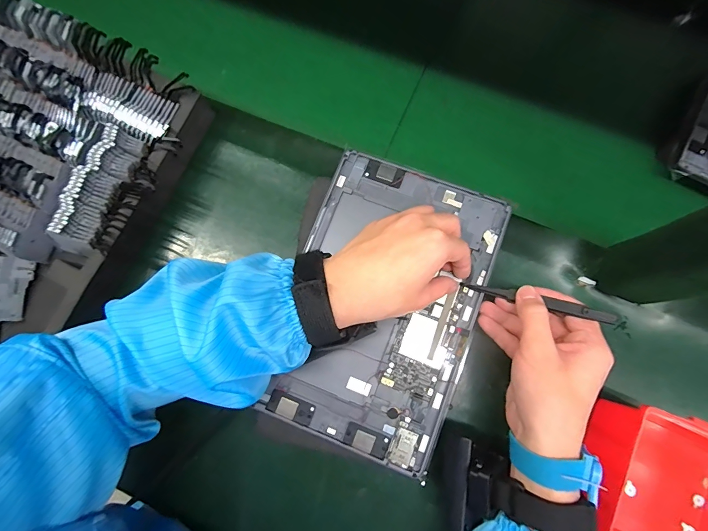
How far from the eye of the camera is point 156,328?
249 millimetres

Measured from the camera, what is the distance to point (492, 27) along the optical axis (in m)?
0.61

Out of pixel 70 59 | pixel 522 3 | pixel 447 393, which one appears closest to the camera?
pixel 447 393

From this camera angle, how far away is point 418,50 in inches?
25.81

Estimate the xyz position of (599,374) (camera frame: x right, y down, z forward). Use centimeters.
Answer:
(17.6, 7.8, 25.7)

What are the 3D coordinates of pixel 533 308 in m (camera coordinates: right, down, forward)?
(0.137, 0.033, 0.273)

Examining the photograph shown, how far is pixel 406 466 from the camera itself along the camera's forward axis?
0.991ft

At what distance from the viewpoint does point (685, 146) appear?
1.155 feet

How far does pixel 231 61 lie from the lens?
422 mm

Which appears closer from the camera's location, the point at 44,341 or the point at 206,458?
the point at 44,341

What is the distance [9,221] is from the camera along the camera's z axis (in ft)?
1.11

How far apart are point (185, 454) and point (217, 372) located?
0.542 feet

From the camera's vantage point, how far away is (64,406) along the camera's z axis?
0.726 feet

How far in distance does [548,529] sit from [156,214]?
42.1 cm

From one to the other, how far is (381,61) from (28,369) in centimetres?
42.5

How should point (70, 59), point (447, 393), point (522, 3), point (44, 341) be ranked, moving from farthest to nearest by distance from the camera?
point (522, 3) → point (70, 59) → point (447, 393) → point (44, 341)

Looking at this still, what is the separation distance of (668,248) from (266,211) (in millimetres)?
345

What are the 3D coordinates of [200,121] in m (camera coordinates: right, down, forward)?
(-0.158, -0.148, 0.368)

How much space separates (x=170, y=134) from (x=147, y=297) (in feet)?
0.57

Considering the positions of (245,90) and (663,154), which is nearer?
(663,154)

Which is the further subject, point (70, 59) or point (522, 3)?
point (522, 3)

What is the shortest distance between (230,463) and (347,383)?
139 mm

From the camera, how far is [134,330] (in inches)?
9.67
